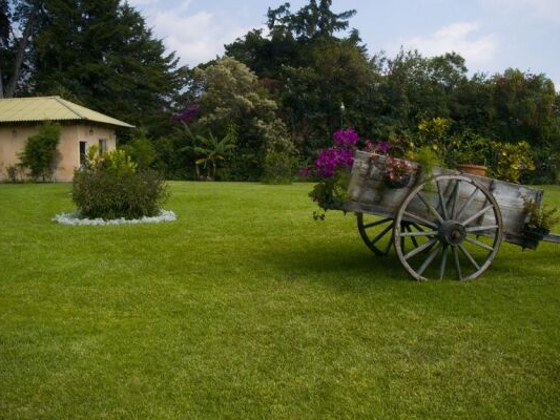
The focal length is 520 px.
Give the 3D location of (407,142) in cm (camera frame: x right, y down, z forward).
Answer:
(140, -75, 566)

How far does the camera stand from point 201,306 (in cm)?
487

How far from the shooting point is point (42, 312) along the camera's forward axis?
4.70 metres

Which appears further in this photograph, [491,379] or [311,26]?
[311,26]

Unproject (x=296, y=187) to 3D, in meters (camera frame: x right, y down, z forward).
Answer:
(0.68, -0.92, 20.91)

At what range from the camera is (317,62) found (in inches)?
1113

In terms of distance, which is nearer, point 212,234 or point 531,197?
point 531,197

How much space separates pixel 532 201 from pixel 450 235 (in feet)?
3.52

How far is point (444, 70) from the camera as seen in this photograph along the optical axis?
29538 millimetres

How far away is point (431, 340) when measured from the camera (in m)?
3.99

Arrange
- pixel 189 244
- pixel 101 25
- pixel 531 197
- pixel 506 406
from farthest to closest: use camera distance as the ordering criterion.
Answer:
pixel 101 25
pixel 189 244
pixel 531 197
pixel 506 406

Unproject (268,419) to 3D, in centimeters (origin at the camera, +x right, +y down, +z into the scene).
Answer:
(-6, 116, 287)

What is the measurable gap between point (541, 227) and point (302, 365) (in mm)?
3450

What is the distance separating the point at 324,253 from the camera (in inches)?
287

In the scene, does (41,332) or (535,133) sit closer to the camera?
(41,332)

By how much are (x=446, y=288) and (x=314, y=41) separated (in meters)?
32.7

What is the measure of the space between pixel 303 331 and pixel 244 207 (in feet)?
28.4

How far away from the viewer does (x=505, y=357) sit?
12.0 ft

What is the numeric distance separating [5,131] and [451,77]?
2335 cm

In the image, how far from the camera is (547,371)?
3452 millimetres

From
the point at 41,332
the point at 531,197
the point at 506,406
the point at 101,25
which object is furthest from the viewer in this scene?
the point at 101,25

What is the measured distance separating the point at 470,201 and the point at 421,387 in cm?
273

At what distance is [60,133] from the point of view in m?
23.4
